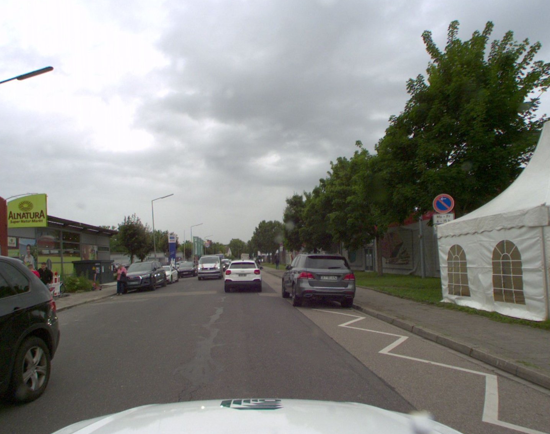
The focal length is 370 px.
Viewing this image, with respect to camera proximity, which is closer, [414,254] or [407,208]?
[407,208]

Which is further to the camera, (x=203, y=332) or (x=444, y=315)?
(x=444, y=315)

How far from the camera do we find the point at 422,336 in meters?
7.60

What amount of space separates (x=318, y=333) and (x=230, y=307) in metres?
4.59

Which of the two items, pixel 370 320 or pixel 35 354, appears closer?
pixel 35 354

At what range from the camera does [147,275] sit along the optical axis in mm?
19978

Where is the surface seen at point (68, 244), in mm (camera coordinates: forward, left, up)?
(35987, 21029, -2768)

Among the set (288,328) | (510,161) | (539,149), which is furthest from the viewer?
(510,161)

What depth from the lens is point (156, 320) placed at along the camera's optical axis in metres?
9.17

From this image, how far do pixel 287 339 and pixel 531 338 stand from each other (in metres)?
4.30

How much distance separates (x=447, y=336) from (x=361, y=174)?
11128 mm

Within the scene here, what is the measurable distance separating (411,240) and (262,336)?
19.8 m

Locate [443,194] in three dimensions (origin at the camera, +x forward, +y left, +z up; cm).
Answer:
(1463, -625, 78)

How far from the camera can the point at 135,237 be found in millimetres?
36584

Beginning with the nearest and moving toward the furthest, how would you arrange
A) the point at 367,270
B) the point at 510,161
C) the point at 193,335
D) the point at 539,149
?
the point at 193,335, the point at 539,149, the point at 510,161, the point at 367,270

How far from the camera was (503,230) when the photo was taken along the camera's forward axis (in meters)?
8.95

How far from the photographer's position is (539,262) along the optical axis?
26.0ft

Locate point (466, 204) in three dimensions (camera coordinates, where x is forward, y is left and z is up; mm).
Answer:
(15693, -7621, 442)

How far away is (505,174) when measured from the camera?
14446 mm

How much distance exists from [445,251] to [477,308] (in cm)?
206

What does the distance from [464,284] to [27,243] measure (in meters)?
25.5

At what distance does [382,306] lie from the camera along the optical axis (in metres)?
11.5

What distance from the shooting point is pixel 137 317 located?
31.8 ft
